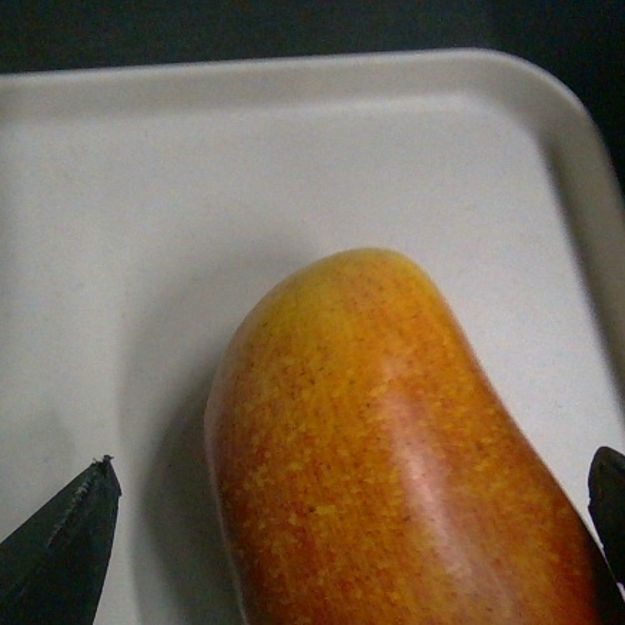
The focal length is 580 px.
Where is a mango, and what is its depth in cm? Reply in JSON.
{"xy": [400, 487], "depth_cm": 7.9}
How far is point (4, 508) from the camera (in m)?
0.124
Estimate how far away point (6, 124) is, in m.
0.145
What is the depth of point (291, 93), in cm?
15.2
